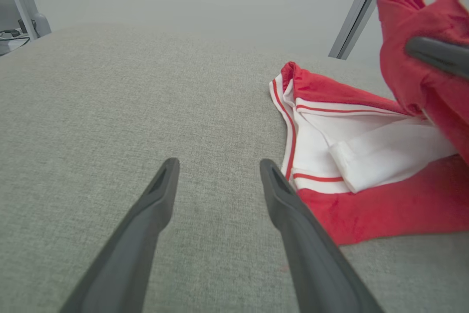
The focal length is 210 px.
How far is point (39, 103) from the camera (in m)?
0.196
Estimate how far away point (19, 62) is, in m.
0.251
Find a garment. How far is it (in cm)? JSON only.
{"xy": [384, 181], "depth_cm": 15.9}
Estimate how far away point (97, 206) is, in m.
0.137
